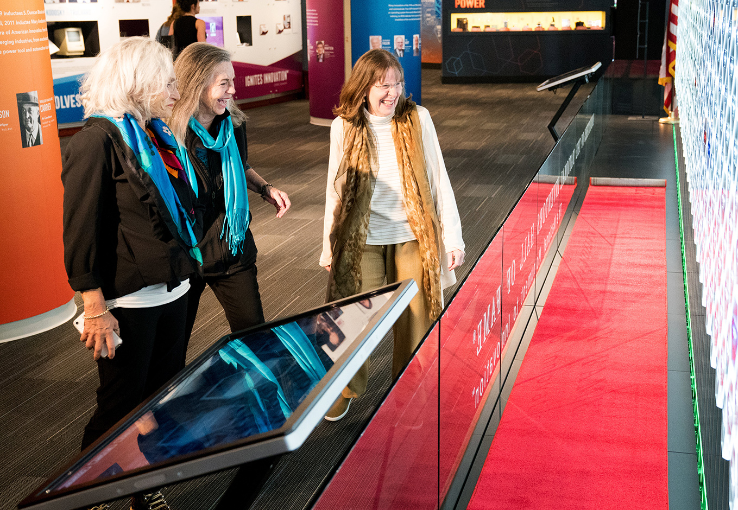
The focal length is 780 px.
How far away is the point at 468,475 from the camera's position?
2917 millimetres

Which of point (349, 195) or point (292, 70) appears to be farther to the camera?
point (292, 70)

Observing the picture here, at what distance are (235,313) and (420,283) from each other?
0.76m

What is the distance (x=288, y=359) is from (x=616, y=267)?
4.42 m

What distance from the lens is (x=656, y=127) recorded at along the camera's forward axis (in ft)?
37.3

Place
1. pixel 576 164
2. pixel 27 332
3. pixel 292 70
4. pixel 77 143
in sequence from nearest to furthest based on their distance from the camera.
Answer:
1. pixel 77 143
2. pixel 27 332
3. pixel 576 164
4. pixel 292 70

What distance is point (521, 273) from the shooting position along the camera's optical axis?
410 centimetres

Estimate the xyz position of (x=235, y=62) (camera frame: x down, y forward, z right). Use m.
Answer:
(-3.34, 13.52, -2.30)

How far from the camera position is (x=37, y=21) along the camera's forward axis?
4.16 meters

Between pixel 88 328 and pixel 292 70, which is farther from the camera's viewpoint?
pixel 292 70

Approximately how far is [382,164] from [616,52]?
1495 cm

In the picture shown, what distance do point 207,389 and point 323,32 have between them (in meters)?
10.9

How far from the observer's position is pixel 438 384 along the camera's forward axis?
227cm

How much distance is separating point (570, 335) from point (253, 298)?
2183mm

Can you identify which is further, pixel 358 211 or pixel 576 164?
pixel 576 164

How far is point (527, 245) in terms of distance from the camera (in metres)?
4.14

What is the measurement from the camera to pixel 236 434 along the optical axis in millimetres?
1251

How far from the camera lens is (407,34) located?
11.2 m

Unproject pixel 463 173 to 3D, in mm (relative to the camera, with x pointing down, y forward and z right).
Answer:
(-877, 8458, 1021)

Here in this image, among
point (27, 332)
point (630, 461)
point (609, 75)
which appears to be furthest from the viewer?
point (609, 75)

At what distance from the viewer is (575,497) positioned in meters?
2.76

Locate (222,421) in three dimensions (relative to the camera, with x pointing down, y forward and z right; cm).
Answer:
(29, 134, -25)

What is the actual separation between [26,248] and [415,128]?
2454mm
